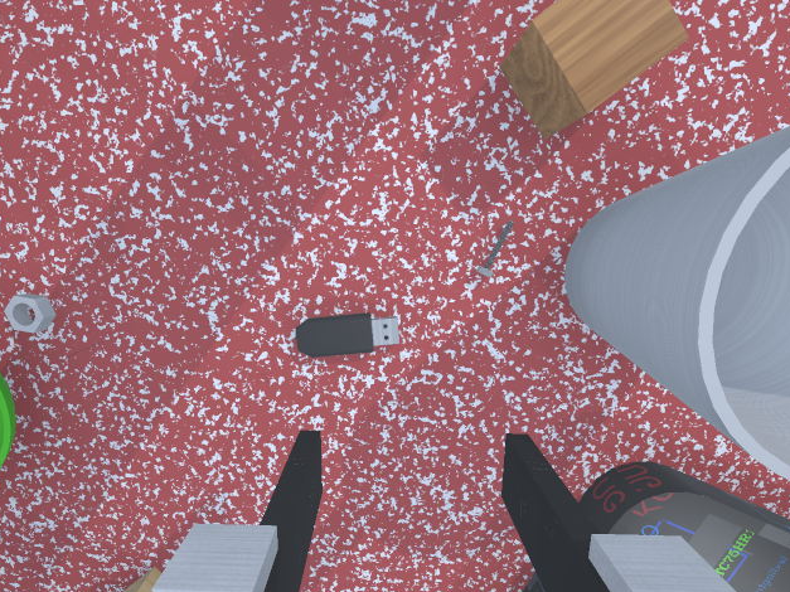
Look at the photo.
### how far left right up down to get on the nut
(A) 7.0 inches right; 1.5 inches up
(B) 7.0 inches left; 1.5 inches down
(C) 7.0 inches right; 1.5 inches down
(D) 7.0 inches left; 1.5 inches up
(D)

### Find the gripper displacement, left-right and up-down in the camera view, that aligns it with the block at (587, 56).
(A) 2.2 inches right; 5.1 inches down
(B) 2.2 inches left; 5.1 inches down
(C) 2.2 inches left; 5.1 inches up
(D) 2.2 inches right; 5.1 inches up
(D)

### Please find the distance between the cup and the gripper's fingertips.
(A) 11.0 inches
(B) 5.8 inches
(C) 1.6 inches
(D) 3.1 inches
(B)

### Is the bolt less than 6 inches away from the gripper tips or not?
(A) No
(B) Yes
(B)

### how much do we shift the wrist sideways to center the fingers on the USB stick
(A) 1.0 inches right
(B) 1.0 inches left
(B)

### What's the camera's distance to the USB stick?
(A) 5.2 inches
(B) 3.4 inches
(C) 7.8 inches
(C)

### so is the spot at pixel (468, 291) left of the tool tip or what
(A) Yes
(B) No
(B)

